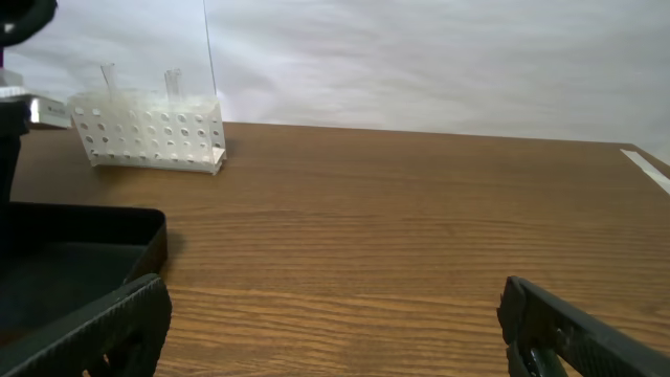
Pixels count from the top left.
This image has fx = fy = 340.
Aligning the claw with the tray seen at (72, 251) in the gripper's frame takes 26.1 cm left and 13.7 cm down.
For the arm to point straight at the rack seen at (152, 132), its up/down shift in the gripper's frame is 7.0 cm down.
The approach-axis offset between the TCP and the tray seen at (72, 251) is 18.9 cm.
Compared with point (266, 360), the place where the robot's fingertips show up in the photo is higher.
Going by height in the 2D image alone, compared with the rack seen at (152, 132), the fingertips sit lower.
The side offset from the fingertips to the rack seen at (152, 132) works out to 24.4 cm left.
